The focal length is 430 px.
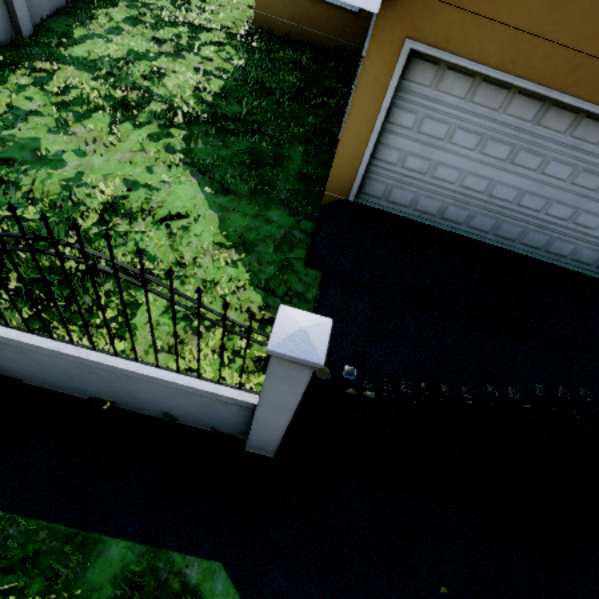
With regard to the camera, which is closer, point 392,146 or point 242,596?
point 242,596

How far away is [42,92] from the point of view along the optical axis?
8.08 meters

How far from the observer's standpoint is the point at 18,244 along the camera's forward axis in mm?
5993

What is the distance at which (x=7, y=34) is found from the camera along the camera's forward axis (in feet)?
28.6

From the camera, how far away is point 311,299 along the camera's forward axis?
647cm

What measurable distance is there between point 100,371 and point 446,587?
4.40m

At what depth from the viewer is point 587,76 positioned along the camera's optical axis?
17.2 feet

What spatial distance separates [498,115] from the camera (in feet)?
19.4

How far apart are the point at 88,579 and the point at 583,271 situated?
8.55m

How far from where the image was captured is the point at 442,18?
5.16 m

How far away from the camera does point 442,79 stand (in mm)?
5750

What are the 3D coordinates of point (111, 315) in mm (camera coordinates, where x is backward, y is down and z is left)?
(-5714, 227, 2441)

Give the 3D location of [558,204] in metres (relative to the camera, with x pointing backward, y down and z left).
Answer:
(-6.71, -1.50, -4.16)

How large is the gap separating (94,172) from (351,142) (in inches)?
162

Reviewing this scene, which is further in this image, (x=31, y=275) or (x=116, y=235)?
(x=116, y=235)

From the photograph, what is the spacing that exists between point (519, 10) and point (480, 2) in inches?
17.7

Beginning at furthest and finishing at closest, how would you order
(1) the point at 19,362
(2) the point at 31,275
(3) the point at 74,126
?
(3) the point at 74,126, (2) the point at 31,275, (1) the point at 19,362

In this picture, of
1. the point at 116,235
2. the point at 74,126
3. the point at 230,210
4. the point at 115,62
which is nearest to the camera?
the point at 116,235

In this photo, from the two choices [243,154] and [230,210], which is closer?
[230,210]

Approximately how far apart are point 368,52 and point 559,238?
4.42 meters

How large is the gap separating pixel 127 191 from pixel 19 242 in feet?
5.61

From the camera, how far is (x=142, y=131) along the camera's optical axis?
26.2ft

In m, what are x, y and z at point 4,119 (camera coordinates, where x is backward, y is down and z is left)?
(-7.48, -2.94, 4.83)
